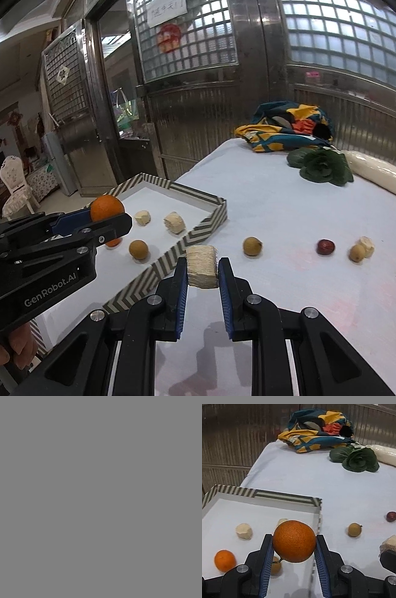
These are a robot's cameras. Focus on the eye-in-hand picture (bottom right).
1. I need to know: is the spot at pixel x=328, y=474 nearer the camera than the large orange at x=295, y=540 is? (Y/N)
N
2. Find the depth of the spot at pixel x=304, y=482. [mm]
391 millimeters
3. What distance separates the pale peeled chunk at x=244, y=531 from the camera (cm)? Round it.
23 centimeters
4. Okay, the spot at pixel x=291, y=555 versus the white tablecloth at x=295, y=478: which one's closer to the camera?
the spot at pixel x=291, y=555
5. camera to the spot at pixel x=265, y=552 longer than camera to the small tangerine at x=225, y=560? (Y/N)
N
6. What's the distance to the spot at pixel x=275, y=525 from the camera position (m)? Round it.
0.27 meters
